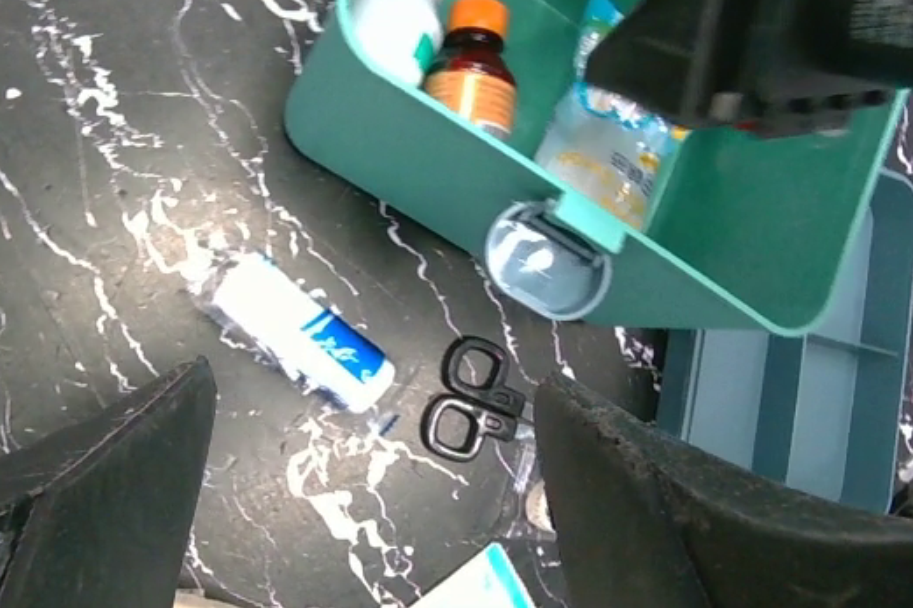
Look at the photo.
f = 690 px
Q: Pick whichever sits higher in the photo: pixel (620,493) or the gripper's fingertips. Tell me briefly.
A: The gripper's fingertips are higher in the photo.
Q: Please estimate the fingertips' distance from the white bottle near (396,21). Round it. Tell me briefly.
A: Around 20 cm to the white bottle near (396,21).
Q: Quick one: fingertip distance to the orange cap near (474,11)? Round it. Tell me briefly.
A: Around 23 cm, I'd say.
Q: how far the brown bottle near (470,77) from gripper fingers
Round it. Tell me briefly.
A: Distance is 20 cm.
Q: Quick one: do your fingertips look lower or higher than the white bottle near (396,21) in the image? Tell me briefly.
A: In the image, the fingertips appear lower than the white bottle near (396,21).
